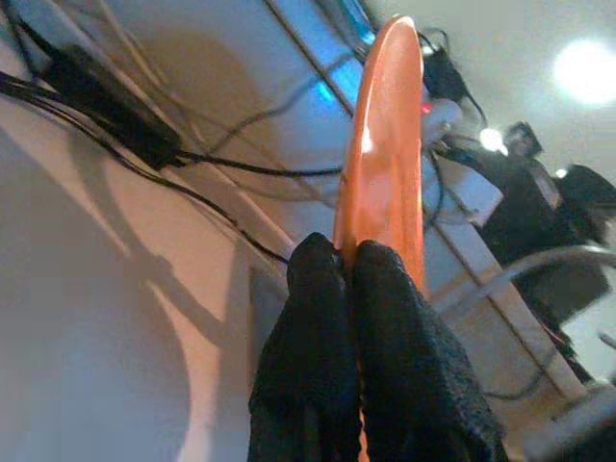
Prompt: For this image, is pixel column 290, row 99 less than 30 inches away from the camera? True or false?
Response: True.

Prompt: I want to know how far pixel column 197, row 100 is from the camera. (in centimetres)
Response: Approx. 41.3 centimetres.

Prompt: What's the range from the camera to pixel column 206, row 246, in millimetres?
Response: Approx. 378 millimetres.

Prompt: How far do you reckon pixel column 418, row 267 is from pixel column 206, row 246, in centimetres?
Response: Approx. 21.8 centimetres.

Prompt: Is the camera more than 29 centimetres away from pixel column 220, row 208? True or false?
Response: True.

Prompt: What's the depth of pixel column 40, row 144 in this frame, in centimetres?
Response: Approx. 27.0 centimetres.

